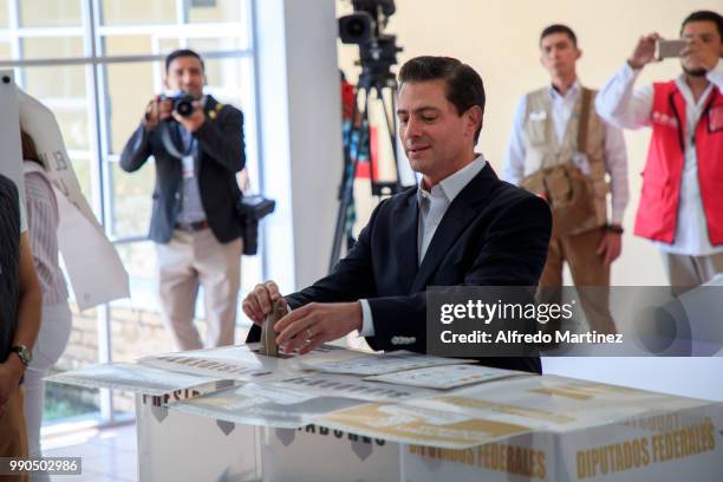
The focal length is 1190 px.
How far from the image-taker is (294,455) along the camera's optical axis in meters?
2.10

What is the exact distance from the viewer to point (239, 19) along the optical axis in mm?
6262

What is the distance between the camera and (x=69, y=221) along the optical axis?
381cm

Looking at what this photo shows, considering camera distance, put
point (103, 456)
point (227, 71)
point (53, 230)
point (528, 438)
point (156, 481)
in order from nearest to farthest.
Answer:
point (528, 438)
point (156, 481)
point (53, 230)
point (103, 456)
point (227, 71)

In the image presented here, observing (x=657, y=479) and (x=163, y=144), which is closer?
(x=657, y=479)

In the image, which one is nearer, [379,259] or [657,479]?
[657,479]

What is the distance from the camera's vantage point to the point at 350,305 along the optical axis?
2371 mm

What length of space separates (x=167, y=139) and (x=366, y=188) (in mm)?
3322

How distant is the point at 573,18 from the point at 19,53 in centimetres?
334

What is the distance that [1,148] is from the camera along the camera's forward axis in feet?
11.0

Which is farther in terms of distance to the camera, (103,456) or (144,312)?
(144,312)

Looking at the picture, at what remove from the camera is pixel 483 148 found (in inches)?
306

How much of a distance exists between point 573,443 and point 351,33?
14.4 feet

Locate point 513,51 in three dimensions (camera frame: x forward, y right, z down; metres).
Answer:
(7.51, 0.96, -1.20)

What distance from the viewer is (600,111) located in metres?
5.69

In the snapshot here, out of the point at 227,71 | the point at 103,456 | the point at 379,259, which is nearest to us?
the point at 379,259

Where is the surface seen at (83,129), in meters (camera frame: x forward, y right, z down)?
(5.71, -1.33, -0.54)

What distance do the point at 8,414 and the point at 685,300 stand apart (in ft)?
6.59

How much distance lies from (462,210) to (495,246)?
0.13 meters

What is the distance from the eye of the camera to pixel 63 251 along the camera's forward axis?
12.4ft

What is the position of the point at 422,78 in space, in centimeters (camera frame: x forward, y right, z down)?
(254, 13, -35)

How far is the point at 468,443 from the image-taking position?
1605 millimetres

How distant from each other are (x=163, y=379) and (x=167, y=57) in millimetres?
3571
